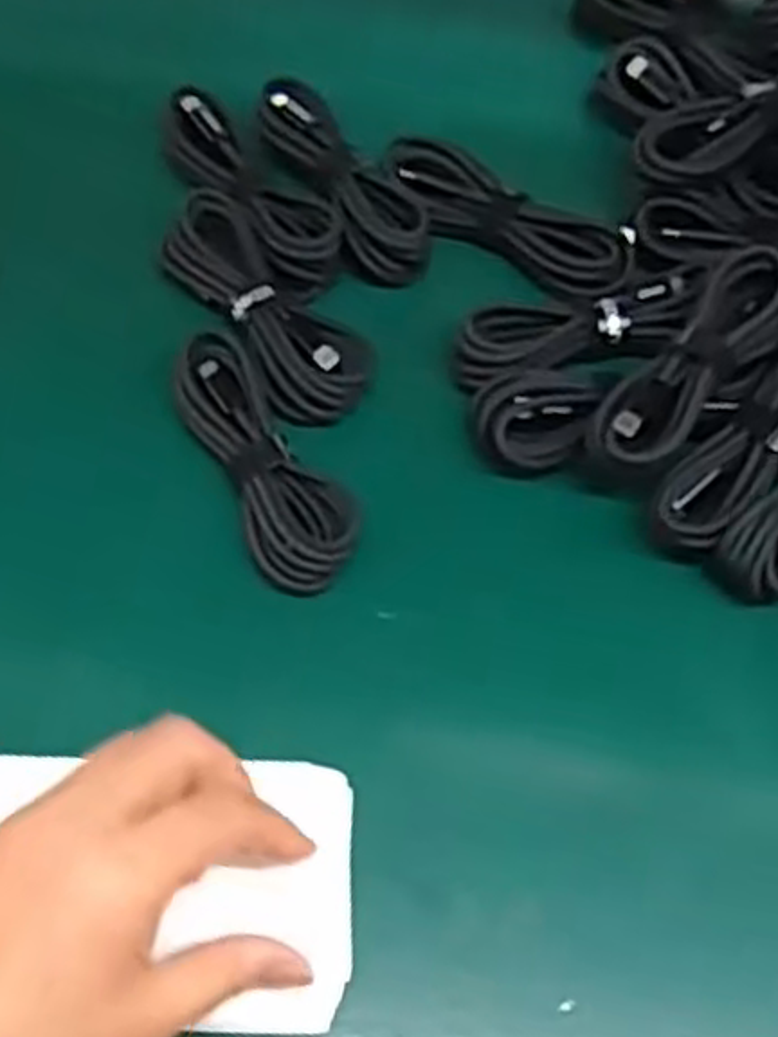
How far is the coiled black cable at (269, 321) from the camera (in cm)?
46.7
